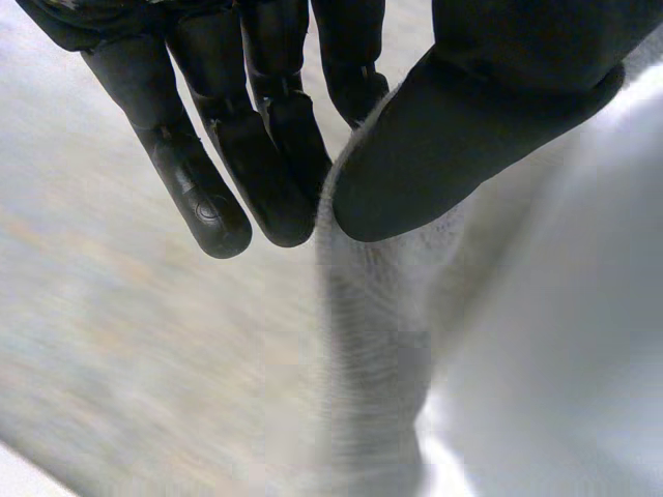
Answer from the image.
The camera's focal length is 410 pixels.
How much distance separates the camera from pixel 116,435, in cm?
Approximately 53.9 cm.
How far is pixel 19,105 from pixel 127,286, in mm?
Approximately 291 mm.
